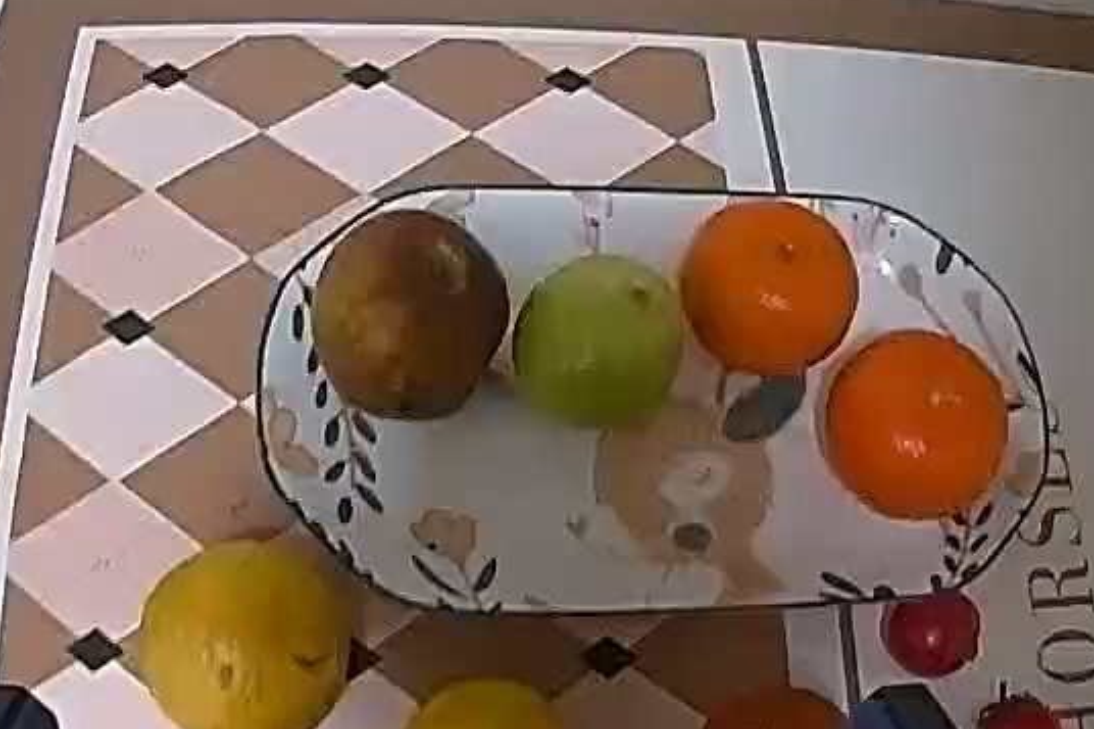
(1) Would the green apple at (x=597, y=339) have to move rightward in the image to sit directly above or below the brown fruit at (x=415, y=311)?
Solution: No.
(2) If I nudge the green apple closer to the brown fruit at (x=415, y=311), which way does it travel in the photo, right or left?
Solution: Left.
